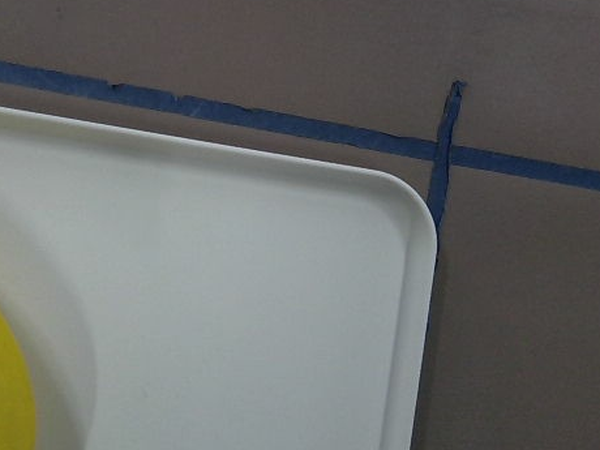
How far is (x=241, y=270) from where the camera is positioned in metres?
0.29

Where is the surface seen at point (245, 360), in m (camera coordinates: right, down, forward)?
(-0.026, 0.064, 0.290)

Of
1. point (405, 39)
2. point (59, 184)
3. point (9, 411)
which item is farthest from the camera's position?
point (405, 39)

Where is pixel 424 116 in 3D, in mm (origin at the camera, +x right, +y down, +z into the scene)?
(62, -54, 307)

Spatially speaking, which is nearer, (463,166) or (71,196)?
(71,196)

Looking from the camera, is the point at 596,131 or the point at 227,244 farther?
the point at 596,131

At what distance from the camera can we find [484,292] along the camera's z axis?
31.2 centimetres

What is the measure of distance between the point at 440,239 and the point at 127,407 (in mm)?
171

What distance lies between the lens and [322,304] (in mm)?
296

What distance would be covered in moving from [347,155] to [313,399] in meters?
0.12

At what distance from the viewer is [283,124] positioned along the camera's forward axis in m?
0.29

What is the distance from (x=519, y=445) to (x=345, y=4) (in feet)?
0.78

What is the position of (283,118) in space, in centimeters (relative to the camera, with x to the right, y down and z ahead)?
(-0.8, -5.2, 29.5)

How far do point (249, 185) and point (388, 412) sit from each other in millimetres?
128

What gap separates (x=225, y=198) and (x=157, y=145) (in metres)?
0.04

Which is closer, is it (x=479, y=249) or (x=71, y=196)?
(x=71, y=196)

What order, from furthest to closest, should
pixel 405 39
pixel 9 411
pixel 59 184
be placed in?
pixel 405 39 → pixel 59 184 → pixel 9 411

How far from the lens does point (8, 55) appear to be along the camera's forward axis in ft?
0.90

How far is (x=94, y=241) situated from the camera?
27.9cm

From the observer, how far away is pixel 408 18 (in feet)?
1.00

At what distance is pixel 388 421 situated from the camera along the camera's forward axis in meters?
0.30

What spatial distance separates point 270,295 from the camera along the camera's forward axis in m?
0.29

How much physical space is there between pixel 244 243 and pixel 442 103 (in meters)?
0.12
